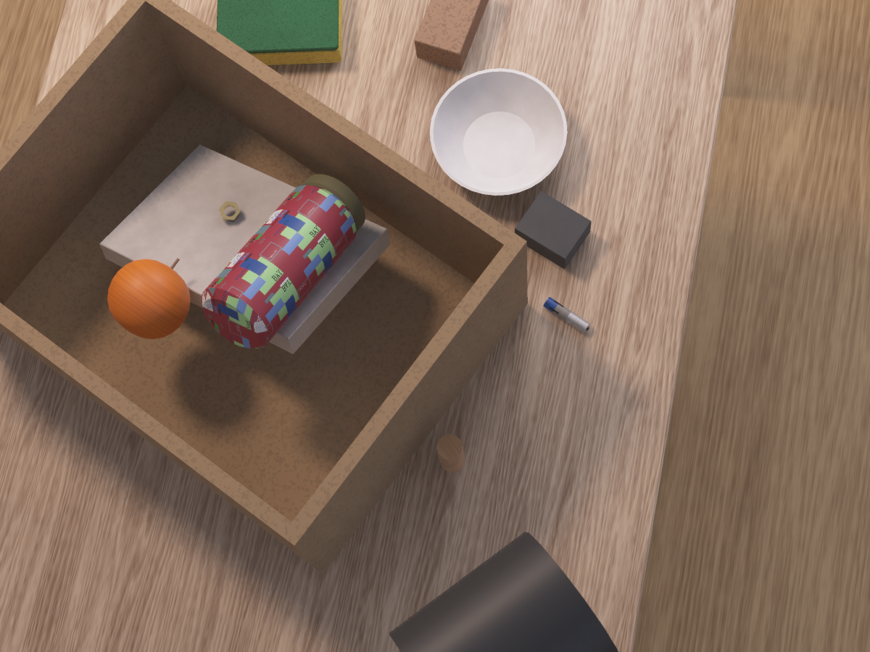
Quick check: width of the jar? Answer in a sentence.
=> That'd be about 0.2 ft.
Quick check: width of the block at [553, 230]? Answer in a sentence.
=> That'd be about 0.2 ft.
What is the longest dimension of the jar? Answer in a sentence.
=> I'd put the jar at 0.5 ft.
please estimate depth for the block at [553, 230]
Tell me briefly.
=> Approximately 4.6 ft.
